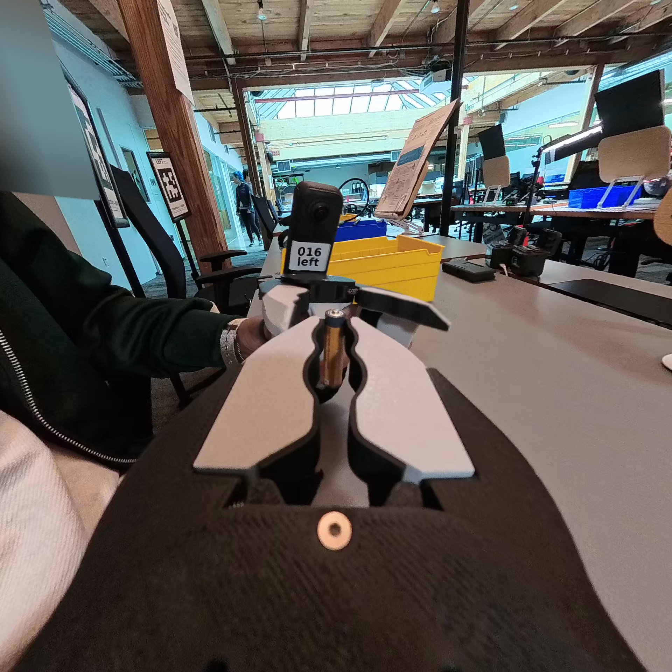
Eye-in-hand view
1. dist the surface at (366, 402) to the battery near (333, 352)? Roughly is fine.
0.06 m.
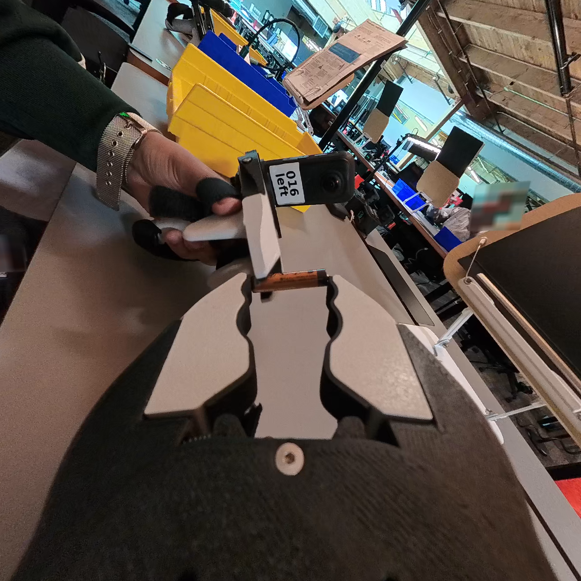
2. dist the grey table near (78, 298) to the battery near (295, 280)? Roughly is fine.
0.16 m.
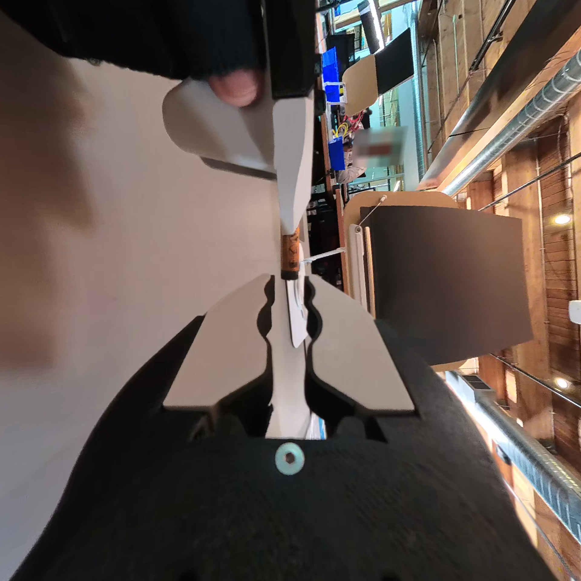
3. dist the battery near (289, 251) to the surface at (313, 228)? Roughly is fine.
2.33 m.
